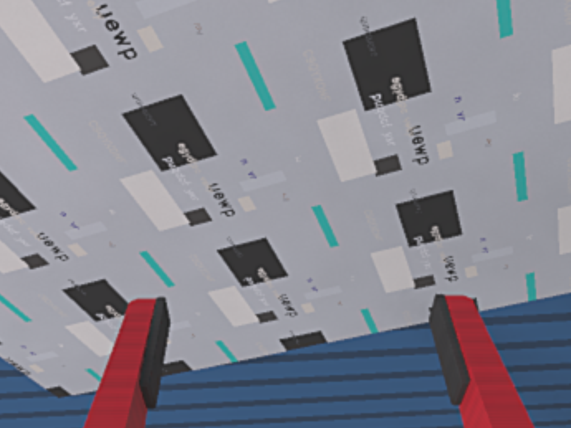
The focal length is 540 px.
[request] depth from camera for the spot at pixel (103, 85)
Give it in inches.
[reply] Its depth is about 5.3 in.
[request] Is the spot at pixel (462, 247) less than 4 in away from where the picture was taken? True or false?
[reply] false
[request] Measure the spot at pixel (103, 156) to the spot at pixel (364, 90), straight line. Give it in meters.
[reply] About 0.075 m apart.
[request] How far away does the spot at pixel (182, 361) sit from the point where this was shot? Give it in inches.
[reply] It's roughly 9.3 in from the lens.
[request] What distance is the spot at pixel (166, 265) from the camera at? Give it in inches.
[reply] It's about 7.4 in away.
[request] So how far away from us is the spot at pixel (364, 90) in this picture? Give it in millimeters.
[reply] That's 137 mm.
